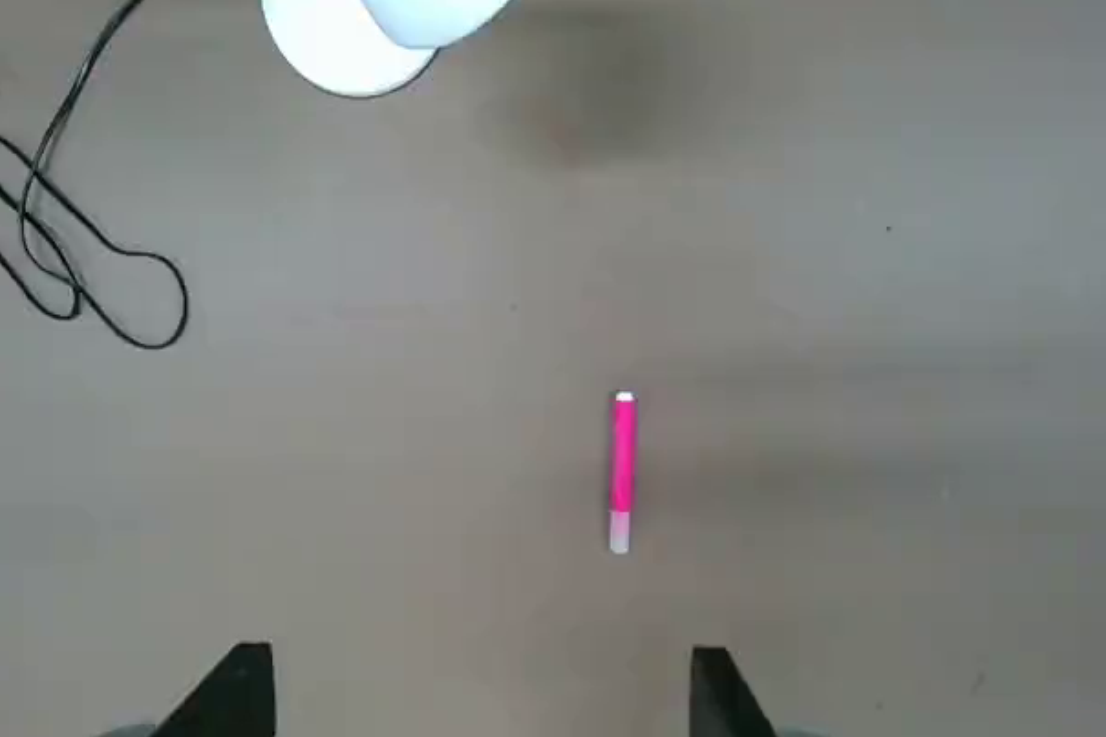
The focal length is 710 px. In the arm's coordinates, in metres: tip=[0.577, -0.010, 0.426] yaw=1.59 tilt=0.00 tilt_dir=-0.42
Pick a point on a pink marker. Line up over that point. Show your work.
Pink marker: at (622, 472)
Going straight down, the gripper lands at: (524, 420)
Offset right in the picture ≈ 0.080 m
Offset up in the picture ≈ -0.042 m
Picture right, in the arm's axes = (cos(yaw), sin(yaw)) = (cos(1.59), sin(1.59)) = (-0.019, 1.000)
Picture up, in the arm's axes = (-sin(yaw), cos(yaw)) = (-1.000, -0.019)
Move = offset right × picture right + offset up × picture up = 0.080 × (-0.019, 1.000) + (-0.042) × (-1.000, -0.019) = (0.040, 0.081) m
Goal = tip + move = (0.577, -0.010) + (0.040, 0.081) = (0.617, 0.071) m
Length of the move = √(0.040² + 0.081²) = 0.090 m
Lined up before the move (within 0.02 m)? 0.090 ≥ 0.02, so no
